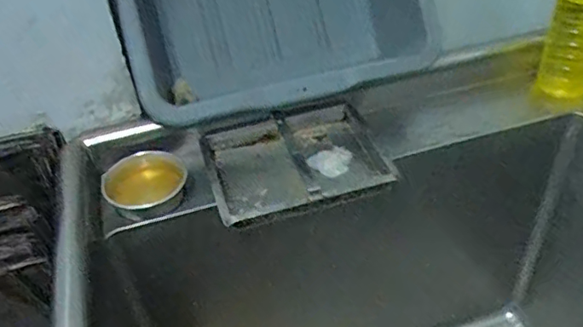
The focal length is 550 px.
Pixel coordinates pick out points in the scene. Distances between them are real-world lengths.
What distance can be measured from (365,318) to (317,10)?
2.125ft

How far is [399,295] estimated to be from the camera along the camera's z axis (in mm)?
1180

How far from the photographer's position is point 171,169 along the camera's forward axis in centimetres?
82.6

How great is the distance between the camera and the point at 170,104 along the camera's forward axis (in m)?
0.98

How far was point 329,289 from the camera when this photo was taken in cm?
112.5

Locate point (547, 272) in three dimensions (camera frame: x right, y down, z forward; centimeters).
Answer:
(49.1, 21.0, 105.6)

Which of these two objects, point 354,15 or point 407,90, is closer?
point 407,90

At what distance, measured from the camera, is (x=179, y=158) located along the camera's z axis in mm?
821

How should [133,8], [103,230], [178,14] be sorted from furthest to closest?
[178,14] → [133,8] → [103,230]

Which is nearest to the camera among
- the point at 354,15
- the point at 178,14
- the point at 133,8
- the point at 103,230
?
the point at 103,230

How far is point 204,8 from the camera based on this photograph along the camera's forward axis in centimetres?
98.9

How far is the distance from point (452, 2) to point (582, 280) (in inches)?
24.78

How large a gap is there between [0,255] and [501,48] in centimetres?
75.6

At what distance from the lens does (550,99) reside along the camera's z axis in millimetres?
882

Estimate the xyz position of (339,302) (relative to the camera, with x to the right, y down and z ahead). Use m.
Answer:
(0.100, 0.291, 1.149)

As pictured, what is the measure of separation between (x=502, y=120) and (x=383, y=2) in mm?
317

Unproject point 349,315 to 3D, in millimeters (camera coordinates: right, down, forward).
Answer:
(124, 322, 1168)

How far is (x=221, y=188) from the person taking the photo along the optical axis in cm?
74.7

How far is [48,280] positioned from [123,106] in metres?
0.32

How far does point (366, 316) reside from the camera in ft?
3.87

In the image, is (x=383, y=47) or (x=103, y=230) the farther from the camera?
(x=383, y=47)

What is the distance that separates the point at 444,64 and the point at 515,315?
61.5 centimetres

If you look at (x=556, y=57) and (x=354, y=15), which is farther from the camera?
(x=354, y=15)
